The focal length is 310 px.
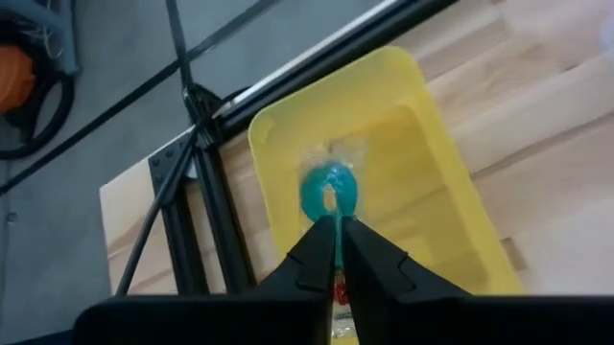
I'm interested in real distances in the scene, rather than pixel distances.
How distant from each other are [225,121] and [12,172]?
2562 millimetres

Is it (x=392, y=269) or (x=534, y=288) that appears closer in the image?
(x=392, y=269)

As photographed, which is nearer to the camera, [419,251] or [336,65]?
[419,251]

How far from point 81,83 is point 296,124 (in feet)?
7.416

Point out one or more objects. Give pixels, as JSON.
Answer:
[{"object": "small teal wrapped candy", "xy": [328, 193]}]

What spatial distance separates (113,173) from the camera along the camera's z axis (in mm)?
1595

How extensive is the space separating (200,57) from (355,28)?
1461 millimetres

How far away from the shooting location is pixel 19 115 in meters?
2.044

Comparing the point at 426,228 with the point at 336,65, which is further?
the point at 336,65

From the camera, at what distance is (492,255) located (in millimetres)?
210

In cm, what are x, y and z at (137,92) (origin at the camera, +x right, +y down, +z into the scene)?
(-92.7, -44.6, 166.3)

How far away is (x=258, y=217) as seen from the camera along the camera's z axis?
29.1cm

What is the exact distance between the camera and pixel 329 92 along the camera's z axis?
0.726 ft

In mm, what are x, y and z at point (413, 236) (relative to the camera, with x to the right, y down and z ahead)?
(78, 46, 233)

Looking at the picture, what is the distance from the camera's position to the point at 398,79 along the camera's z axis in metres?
0.218

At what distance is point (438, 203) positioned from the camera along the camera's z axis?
0.754ft

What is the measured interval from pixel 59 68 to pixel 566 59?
8.587 feet

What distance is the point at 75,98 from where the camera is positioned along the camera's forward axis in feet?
6.296
